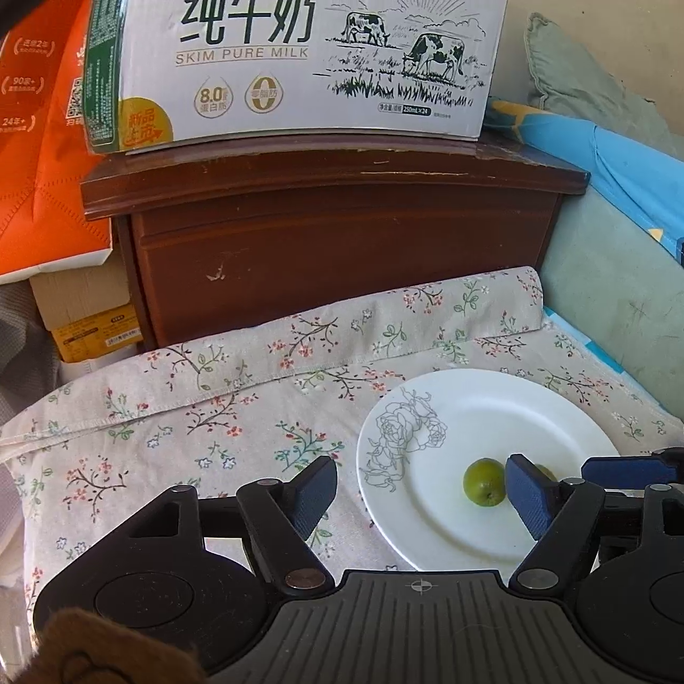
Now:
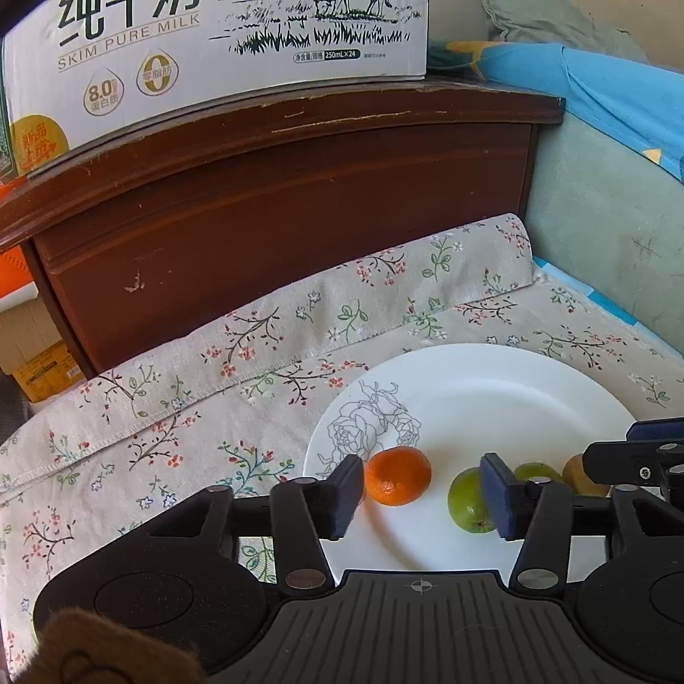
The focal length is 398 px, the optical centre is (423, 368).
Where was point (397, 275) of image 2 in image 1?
[434, 306]
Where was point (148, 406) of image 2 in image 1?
[212, 381]
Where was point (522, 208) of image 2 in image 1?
[538, 263]
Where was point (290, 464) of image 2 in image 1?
[340, 444]
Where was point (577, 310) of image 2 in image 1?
[575, 356]
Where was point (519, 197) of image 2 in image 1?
[538, 253]
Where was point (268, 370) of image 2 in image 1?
[319, 368]
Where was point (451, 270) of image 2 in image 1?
[477, 309]
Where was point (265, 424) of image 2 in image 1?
[318, 411]
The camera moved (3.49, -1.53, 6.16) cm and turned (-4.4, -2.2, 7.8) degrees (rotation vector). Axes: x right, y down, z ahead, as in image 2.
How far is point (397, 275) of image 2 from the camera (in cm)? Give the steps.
In image 1: (434, 306)
Lens distortion: small
Corrected for the turn = (434, 306) rotated by (4.4, 2.2, -7.8) degrees = (439, 272)
Shift in x = 439 - 397 = 42 px
Pixels from centre = 439 - 423 = 16 px
Depth = (focal length × move right - pixels from centre × move ahead) / shift = (398 × 3.49 - 16 × 6.16) / 42 = (1389.02 - 98.56) / 42 = 1290.46 / 42 = 30.7 cm
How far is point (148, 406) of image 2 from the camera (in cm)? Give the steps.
In image 1: (212, 381)
Lens distortion: too large to triangulate
Estimated depth ≈ 22.0 cm
